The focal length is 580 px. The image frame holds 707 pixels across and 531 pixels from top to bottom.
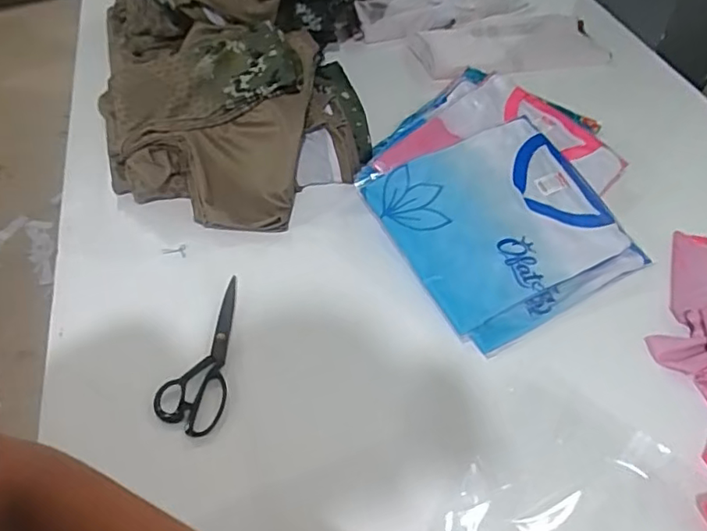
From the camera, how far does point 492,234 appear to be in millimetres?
788

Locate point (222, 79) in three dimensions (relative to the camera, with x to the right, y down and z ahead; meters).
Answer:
(-0.204, -0.290, 0.900)

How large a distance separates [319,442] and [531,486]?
0.232 meters

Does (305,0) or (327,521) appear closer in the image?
(327,521)

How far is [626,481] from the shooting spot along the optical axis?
61.4 cm

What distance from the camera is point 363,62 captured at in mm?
1158

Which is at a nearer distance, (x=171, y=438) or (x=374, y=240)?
(x=171, y=438)

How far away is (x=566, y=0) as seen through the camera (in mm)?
1299

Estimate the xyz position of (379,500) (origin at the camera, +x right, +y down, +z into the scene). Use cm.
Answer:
(2.8, 24.8, 61.1)

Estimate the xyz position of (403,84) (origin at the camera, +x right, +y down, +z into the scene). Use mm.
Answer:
(100, -357, 1141)

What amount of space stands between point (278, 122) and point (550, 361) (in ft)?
1.696

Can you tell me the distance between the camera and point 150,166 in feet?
2.764

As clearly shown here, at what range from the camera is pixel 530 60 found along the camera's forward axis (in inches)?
44.85

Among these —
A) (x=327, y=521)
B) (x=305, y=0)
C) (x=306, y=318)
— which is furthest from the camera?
(x=305, y=0)

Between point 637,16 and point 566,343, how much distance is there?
870mm

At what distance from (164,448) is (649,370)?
0.590 meters

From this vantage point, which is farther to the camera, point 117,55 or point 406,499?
point 117,55

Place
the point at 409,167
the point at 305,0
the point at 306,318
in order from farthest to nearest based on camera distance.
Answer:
1. the point at 305,0
2. the point at 409,167
3. the point at 306,318

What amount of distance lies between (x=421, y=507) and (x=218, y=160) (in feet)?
1.817

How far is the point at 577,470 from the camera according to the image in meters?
0.619

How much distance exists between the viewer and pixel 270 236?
2.788 feet

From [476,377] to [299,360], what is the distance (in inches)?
8.70

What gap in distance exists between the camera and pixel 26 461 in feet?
1.135
